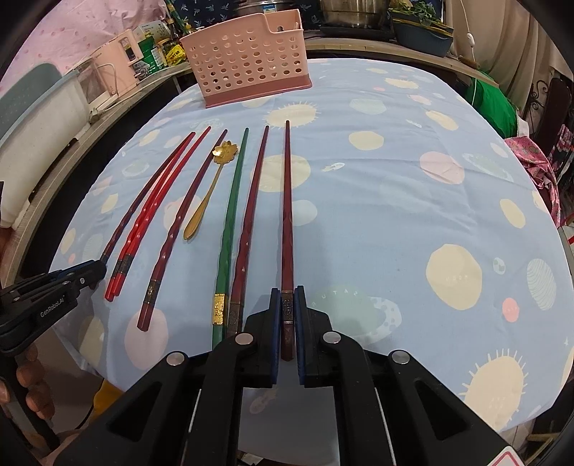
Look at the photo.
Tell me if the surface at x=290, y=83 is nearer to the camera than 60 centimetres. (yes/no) yes
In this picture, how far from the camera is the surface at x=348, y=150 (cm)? 19.1
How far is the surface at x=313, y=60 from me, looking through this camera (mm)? 422
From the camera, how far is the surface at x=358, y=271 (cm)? 13.0
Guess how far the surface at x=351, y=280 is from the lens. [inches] 5.0
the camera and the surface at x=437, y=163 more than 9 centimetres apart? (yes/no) yes
